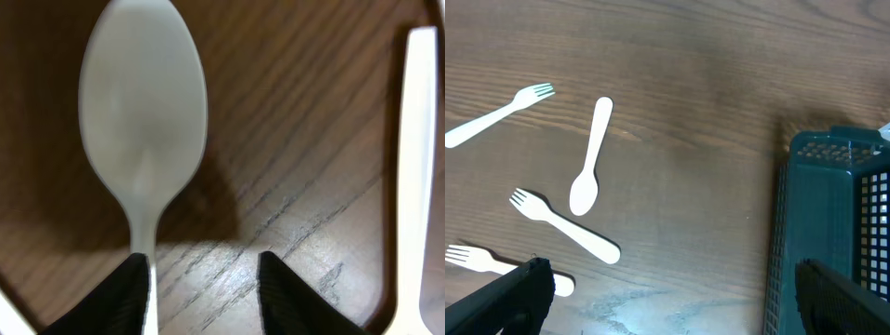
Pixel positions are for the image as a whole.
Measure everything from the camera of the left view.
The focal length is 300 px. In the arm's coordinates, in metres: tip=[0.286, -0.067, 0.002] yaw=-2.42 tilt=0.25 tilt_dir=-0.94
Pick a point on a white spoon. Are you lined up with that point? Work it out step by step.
White spoon: pixel (144, 112)
Where the gripper would land: (196, 251)
Error right in the image ≈ -0.018 m
Error up in the image ≈ 0.051 m
Image right, in the arm's axes = (cos(yaw), sin(yaw)) = (cos(-2.42), sin(-2.42)) = (-0.751, -0.661)
Image up, in the arm's axes = (-sin(yaw), cos(yaw)) = (0.661, -0.751)
Move = error right × image right + error up × image up = -0.018 × (-0.751, -0.661) + 0.051 × (0.661, -0.751) = (0.047, -0.026) m
New position = tip + move = (0.286, -0.067) + (0.047, -0.026) = (0.333, -0.093) m
Distance to move = √(0.047² + (-0.026)²) = 0.054 m
Lined up (within 0.02 m)? 0.054 ≥ 0.02, so no
